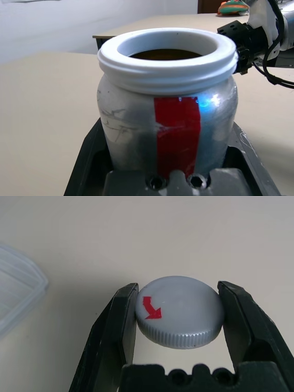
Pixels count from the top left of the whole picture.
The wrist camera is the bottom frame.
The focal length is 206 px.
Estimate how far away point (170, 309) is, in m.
0.106
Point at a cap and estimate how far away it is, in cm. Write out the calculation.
Pixel: (179, 312)
Endpoints: (135, 312), (223, 312)
Apparent size = 223 − 135 = 88 px
Actual size ≈ 4.6 cm
Depth = focal length × actual size / apparent size = 206 × 4.6 / 88 = 10.8 cm
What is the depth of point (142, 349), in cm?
17.6
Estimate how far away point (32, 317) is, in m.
0.177
